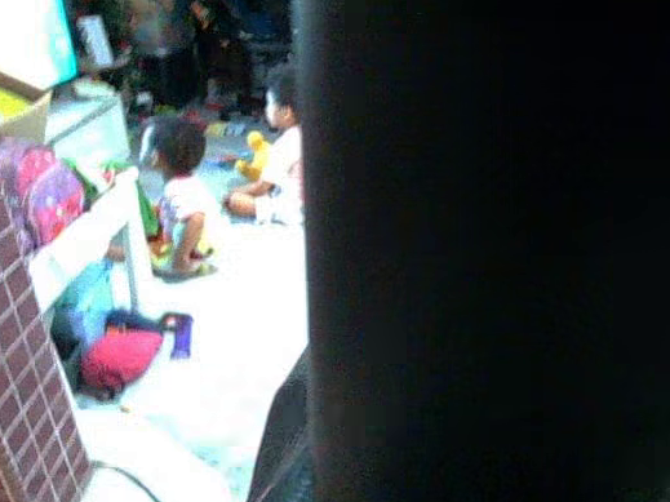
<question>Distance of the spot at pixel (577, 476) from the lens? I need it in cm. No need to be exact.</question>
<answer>6 cm</answer>
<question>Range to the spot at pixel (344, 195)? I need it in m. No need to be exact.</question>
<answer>0.06 m</answer>
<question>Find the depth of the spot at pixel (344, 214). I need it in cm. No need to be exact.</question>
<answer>6 cm</answer>
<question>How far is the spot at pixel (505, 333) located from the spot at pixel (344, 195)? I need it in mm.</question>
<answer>26 mm</answer>
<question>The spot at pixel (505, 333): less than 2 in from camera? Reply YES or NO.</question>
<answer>NO</answer>
